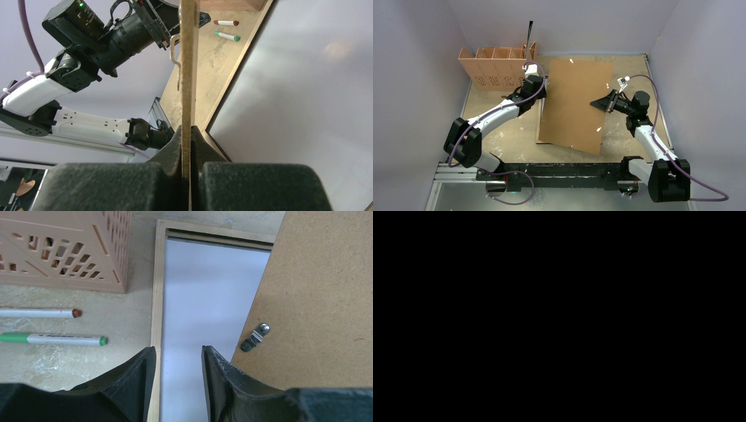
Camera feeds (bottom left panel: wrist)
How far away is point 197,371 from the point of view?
0.940 ft

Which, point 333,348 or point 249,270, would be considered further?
point 249,270

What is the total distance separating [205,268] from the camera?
31.5cm

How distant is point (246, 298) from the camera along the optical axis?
12.73 inches

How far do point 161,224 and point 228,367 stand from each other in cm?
27.4

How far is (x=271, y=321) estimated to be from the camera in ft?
0.376

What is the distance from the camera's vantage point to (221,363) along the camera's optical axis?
0.103 metres

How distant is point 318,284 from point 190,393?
0.743ft

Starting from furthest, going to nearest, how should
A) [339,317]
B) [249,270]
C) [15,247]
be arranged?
1. [249,270]
2. [15,247]
3. [339,317]

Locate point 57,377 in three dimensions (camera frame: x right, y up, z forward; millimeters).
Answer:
(-174, -78, 247)

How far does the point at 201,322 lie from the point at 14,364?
25.5cm

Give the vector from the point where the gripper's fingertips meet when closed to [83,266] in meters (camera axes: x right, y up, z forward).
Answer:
(-0.100, 0.078, 0.045)

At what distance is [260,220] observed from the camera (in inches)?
14.02

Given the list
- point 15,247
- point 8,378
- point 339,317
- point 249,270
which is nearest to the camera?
point 339,317

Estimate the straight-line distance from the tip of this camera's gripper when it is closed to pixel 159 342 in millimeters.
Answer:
119

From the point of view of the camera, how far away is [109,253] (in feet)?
0.533

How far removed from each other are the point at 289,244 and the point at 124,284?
21.4 centimetres

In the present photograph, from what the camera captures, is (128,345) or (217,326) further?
(217,326)

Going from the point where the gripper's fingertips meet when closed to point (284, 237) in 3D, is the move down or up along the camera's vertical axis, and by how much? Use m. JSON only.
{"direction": "up", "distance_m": 0.072}

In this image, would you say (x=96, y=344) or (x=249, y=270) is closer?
(x=96, y=344)

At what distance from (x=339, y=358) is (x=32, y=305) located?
33.7 centimetres

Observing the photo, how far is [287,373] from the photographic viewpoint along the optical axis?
0.117m

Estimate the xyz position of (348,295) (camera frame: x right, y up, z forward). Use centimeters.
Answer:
(9.6, 1.4, 11.2)

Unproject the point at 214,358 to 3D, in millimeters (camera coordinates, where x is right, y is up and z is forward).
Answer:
(15, -24, 112)

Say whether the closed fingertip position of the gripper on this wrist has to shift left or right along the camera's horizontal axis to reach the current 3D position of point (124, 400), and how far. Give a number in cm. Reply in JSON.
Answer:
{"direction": "left", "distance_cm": 1.9}

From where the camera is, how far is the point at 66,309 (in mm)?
252

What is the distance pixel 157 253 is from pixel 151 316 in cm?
9.7
